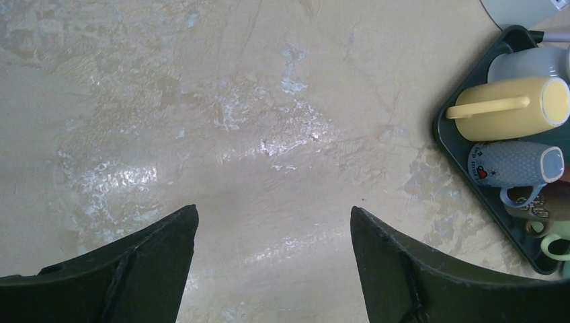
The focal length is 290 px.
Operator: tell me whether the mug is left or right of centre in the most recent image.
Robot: right
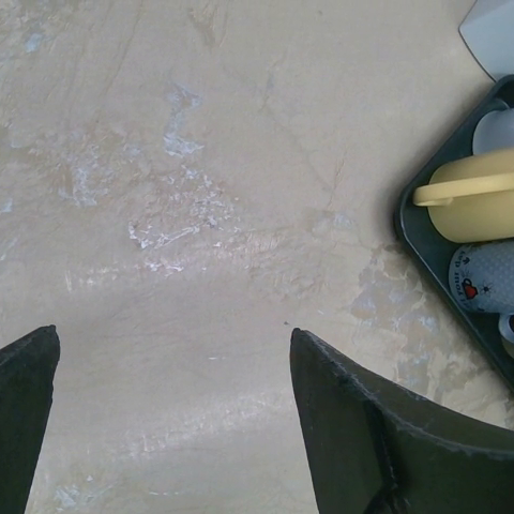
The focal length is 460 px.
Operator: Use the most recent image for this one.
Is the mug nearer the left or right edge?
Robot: right
